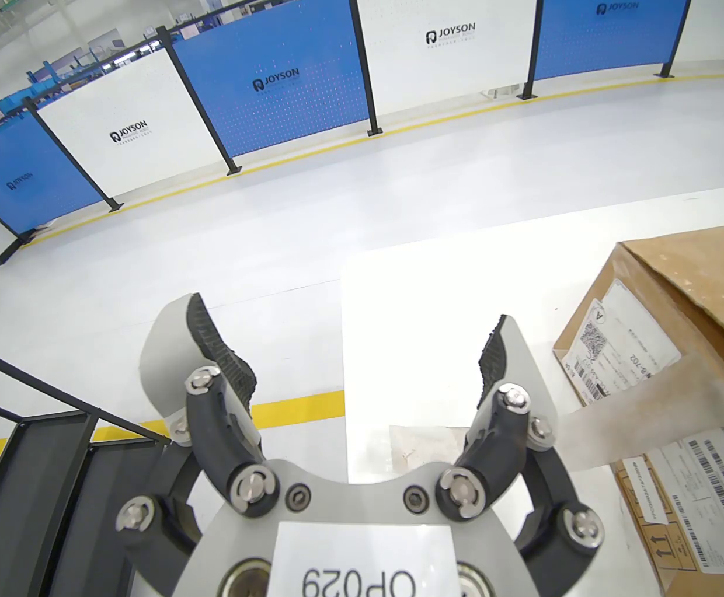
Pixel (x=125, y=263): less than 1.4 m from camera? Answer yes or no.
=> no
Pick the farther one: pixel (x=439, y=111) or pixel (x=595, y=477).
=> pixel (x=439, y=111)
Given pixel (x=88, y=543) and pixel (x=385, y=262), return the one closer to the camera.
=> pixel (x=385, y=262)
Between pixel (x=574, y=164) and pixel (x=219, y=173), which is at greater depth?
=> pixel (x=219, y=173)
